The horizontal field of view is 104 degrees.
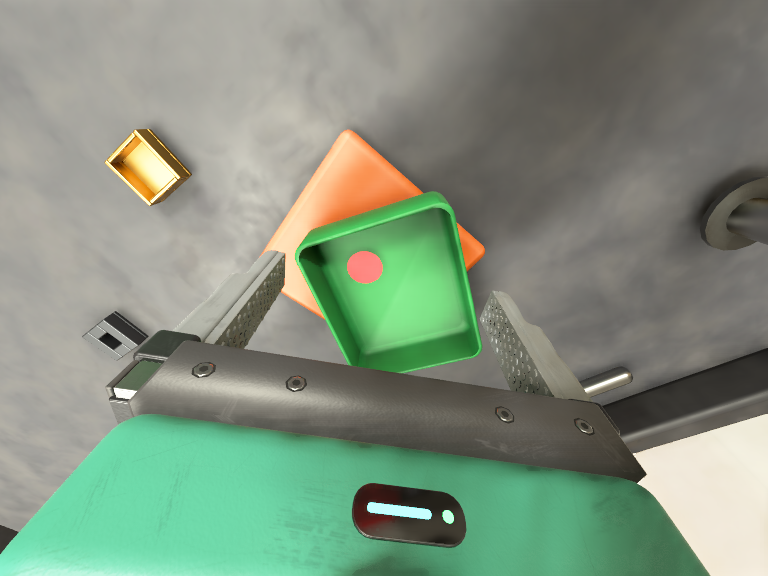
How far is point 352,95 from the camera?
0.601 ft

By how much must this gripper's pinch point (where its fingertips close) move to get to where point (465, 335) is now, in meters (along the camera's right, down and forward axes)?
(0.063, 0.038, 0.077)

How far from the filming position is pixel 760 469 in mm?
1177

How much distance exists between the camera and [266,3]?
0.535ft

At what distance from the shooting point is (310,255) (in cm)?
20.6

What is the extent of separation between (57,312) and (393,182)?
31.8 centimetres

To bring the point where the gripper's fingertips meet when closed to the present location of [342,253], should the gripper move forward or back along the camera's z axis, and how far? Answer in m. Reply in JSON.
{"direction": "forward", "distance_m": 0.052}

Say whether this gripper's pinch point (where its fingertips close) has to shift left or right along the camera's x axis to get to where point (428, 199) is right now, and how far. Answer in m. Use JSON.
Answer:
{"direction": "right", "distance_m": 0.024}

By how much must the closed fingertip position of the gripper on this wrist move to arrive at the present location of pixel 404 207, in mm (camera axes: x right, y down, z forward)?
(10, -48, 15)

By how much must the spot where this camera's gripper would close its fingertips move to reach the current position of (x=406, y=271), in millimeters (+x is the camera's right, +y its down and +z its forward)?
(15, -12, 58)

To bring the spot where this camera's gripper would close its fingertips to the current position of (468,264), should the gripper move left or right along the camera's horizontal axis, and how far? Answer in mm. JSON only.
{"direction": "right", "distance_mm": 61}

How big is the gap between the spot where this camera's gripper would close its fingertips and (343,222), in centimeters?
5.9

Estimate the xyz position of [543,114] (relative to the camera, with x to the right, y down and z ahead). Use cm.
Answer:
(9.9, -10.7, 18.6)

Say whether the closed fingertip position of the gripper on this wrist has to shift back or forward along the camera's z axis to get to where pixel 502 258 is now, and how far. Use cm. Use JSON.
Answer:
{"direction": "forward", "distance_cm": 6.9}

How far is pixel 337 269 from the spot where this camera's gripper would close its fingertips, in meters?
0.070

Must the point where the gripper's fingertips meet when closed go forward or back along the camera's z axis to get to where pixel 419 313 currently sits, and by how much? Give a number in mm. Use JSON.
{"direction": "forward", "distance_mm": 76}

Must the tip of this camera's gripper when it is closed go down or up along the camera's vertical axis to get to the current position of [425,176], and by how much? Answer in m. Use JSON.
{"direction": "up", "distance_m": 0.076}

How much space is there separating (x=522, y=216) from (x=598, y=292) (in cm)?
9.8

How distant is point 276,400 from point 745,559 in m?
1.857

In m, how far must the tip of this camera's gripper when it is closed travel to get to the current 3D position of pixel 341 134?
0.101
